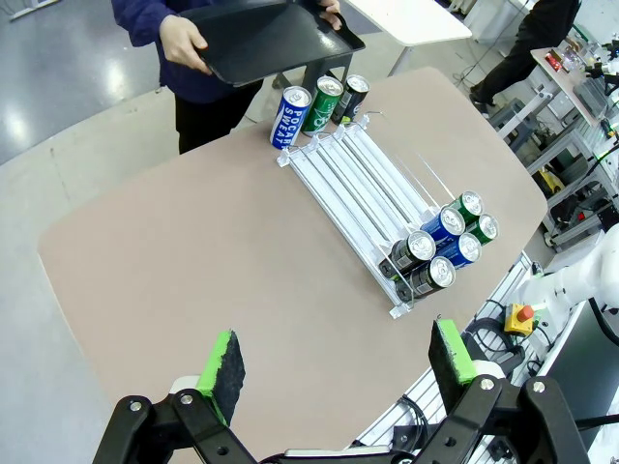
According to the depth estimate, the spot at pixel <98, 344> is 46 cm from the camera.
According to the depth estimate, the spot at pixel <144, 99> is 169 cm from the camera.
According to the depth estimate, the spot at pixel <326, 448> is 49 cm from the camera.
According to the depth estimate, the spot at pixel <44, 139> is 142 cm from the camera.
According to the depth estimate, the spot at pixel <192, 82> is 83 cm from the camera.
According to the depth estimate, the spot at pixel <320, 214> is 66 cm from the camera.
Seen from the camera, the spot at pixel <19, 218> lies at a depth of 123 cm.
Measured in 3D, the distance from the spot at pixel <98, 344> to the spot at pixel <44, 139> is 158 cm.
